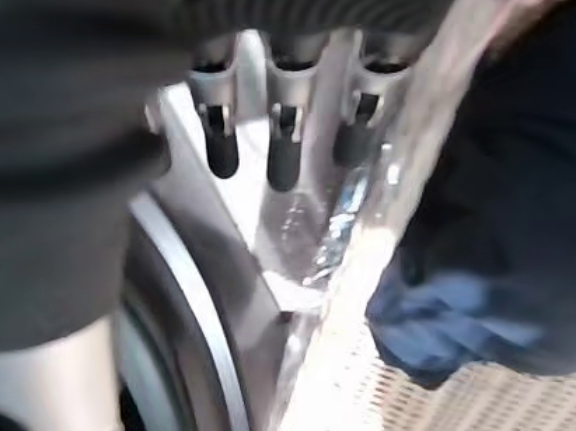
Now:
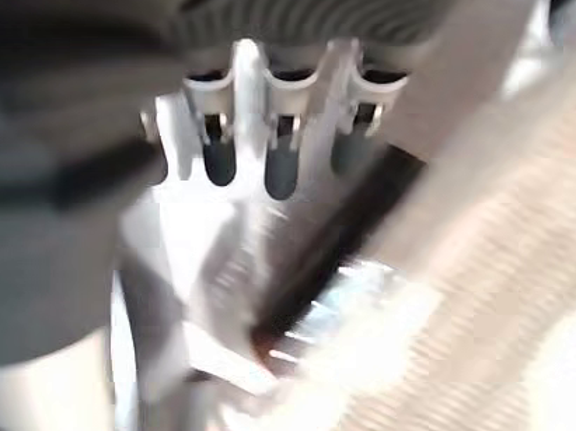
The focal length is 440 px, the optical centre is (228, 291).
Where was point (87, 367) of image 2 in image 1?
on the gripper
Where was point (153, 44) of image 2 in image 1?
on the gripper
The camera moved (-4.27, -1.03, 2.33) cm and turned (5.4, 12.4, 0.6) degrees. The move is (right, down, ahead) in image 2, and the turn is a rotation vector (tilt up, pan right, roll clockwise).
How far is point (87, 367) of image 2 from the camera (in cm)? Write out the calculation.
In image 1: it moves with the camera, so can't triangulate
Depth by eye ≈ 8.5 cm
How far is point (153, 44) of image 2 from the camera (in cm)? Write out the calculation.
In image 1: it moves with the camera, so can't triangulate
Depth by eye ≈ 5.7 cm
